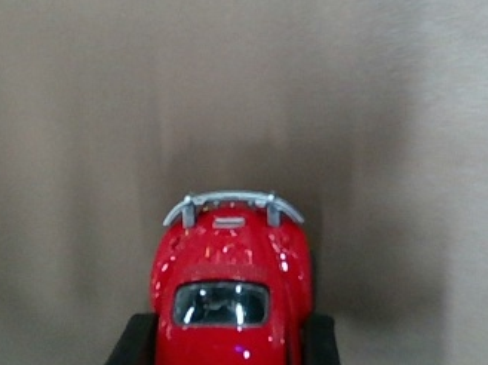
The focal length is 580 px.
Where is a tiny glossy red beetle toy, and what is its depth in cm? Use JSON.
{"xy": [227, 355], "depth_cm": 13.3}
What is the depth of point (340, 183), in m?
0.161
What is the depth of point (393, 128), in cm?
15.8
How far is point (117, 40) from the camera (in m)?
0.164
